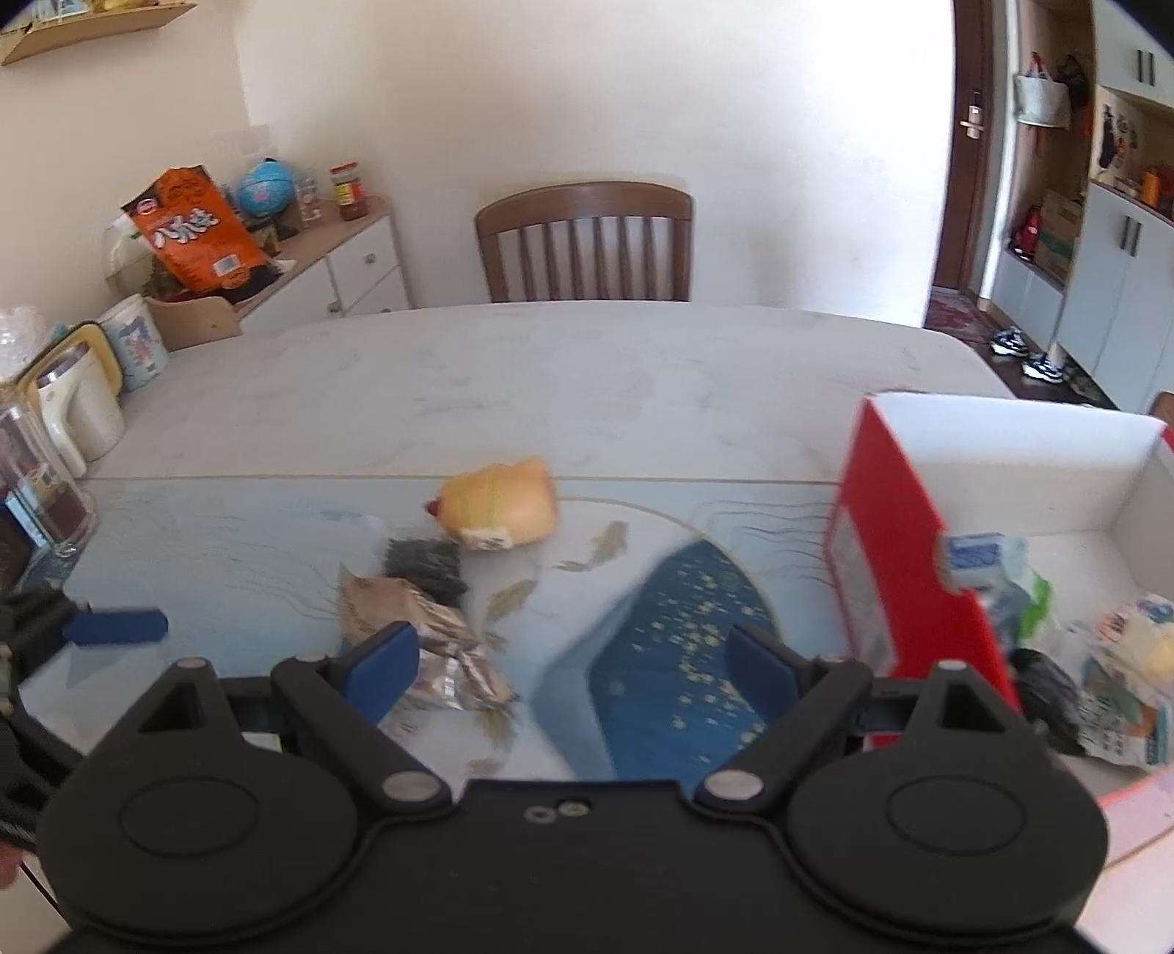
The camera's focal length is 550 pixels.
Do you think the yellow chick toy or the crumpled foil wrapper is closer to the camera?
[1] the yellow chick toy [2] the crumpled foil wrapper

2

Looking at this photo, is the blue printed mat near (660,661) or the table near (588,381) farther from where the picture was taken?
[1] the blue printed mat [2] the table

2

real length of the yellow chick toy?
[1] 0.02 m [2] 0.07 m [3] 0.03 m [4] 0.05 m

2

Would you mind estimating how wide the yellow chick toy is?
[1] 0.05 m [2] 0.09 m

1

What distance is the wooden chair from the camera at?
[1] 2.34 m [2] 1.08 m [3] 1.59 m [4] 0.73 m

2

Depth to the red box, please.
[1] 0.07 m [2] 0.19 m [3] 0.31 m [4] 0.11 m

2

